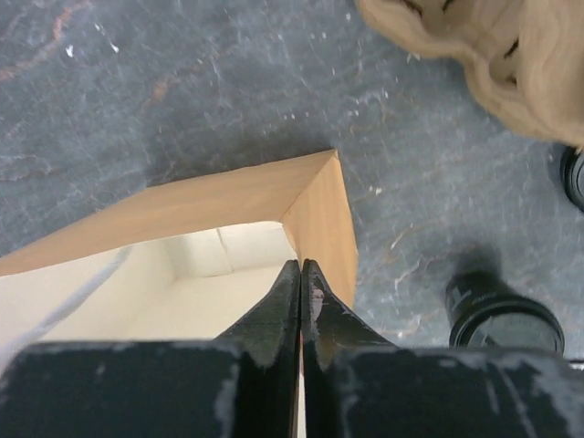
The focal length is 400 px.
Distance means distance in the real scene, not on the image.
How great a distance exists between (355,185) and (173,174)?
18.8 centimetres

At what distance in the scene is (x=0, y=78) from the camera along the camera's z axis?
0.412m

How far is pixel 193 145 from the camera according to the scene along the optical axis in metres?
0.404

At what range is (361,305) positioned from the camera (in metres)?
0.430

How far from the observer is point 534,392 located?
30 mm

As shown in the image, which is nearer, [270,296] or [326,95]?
[270,296]

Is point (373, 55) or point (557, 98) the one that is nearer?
point (557, 98)

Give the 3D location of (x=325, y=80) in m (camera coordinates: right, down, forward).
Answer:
(0.031, -0.129, 0.368)

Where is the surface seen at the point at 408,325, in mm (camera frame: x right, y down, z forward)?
(128, 117, 429)

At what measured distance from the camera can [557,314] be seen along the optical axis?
15.82 inches

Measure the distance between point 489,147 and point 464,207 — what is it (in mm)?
62

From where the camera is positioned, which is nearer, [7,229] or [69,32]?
[69,32]

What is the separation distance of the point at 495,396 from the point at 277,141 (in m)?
0.373

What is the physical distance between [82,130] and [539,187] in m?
0.462

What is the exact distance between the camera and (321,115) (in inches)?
14.87

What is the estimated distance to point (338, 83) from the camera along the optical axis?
0.367m

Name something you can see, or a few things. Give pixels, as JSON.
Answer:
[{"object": "upright brown paper bag", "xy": [214, 205]}]

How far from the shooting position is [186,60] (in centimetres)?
38.1
